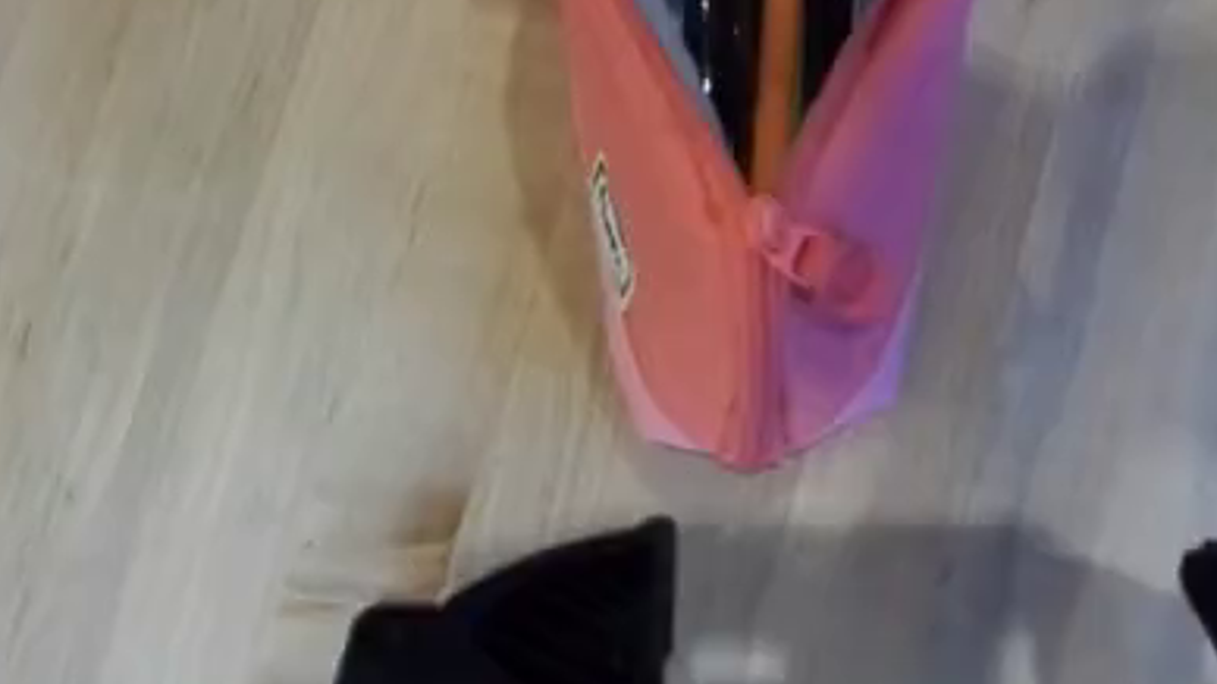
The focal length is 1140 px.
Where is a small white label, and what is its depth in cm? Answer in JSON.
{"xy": [616, 265], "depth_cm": 30.1}
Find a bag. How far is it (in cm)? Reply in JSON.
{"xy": [757, 280], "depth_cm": 25.2}
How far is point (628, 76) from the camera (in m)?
0.261
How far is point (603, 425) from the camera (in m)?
0.338
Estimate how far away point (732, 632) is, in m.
0.327
